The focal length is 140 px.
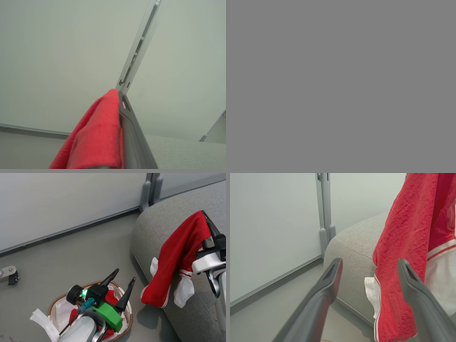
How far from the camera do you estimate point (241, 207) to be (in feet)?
1.559

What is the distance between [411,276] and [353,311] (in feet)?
1.540

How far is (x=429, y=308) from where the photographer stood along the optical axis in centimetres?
6.4

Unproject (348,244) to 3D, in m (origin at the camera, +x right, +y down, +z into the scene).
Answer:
(0.019, -0.042, 0.446)

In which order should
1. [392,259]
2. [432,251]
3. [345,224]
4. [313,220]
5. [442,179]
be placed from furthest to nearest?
[345,224] > [313,220] > [392,259] > [432,251] > [442,179]

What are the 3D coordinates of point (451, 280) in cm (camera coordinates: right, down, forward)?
(16.3, 3.5, 18.3)

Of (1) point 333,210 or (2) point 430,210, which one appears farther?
(1) point 333,210

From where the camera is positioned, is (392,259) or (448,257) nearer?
(448,257)

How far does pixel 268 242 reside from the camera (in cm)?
58.5

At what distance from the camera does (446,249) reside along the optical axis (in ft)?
0.603

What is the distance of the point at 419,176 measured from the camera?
0.178 metres

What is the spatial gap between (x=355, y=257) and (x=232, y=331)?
540mm

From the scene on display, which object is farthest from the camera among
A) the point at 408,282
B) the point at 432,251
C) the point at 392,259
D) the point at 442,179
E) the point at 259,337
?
the point at 259,337

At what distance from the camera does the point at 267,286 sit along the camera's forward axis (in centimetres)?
66.7

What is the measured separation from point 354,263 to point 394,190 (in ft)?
3.385

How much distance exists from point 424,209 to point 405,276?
136 mm

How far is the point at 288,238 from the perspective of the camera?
64.7 cm

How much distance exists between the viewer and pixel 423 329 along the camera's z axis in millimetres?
63

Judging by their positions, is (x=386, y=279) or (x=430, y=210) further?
(x=386, y=279)

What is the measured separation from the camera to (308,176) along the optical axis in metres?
0.587

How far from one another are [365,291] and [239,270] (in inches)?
18.45

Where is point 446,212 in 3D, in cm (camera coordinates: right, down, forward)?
(14.7, -6.5, 17.2)
